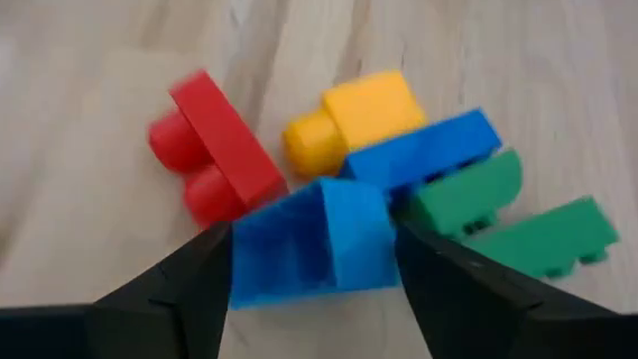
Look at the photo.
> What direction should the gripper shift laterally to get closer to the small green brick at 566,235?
right
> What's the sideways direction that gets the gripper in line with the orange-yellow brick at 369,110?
right
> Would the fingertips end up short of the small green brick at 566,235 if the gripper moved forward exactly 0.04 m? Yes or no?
no
